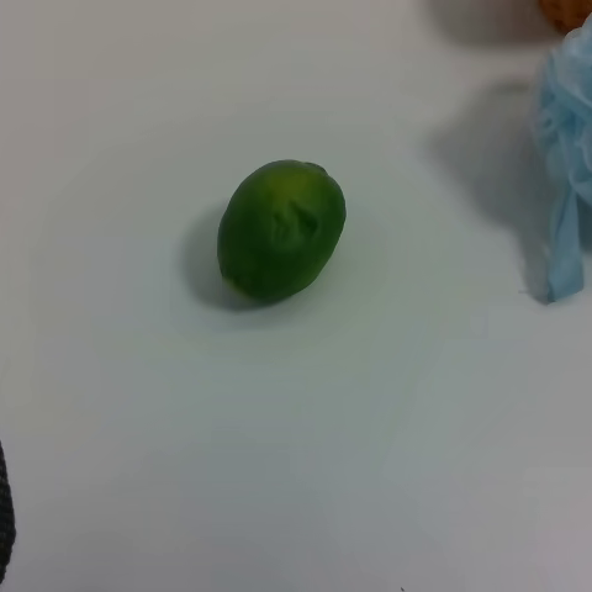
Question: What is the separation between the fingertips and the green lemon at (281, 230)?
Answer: 0.181 m.

